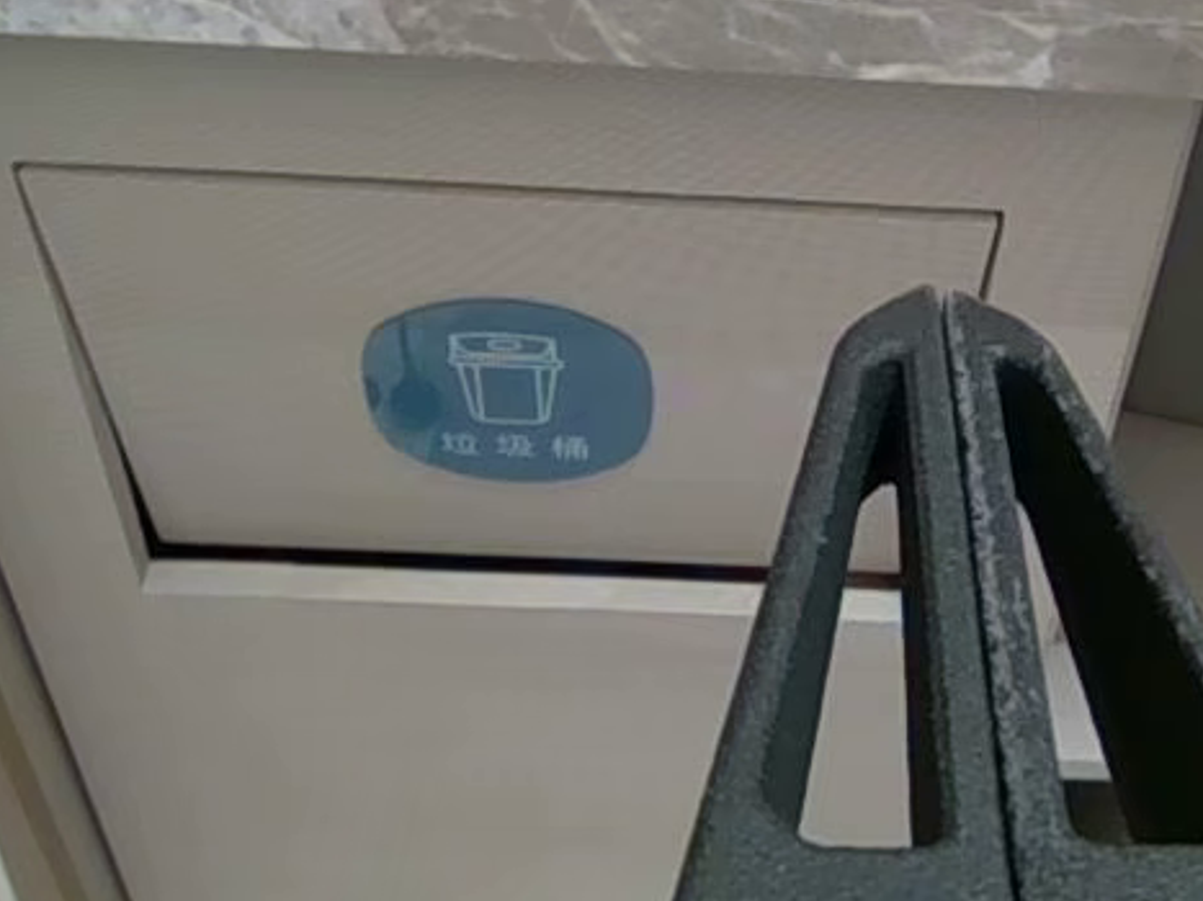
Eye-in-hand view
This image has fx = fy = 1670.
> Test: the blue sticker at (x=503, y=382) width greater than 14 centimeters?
no
